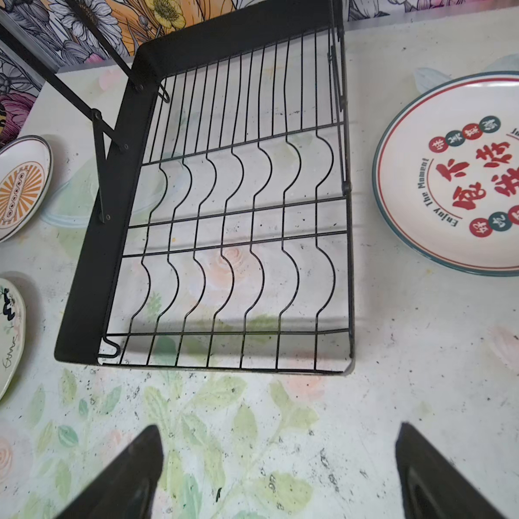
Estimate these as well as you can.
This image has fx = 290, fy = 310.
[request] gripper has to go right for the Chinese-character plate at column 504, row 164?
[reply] Yes.
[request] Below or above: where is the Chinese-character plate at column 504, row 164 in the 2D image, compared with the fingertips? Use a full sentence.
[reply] In the 2D image, the Chinese-character plate at column 504, row 164 is above the fingertips.
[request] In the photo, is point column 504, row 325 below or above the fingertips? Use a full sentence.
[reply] In the photo, point column 504, row 325 is above the fingertips.
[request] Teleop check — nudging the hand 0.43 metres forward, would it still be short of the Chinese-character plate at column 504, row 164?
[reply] No.
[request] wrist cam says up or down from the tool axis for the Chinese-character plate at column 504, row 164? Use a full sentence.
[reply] For the jaws to point directly at the Chinese-character plate at column 504, row 164, the camera frame direction is up.
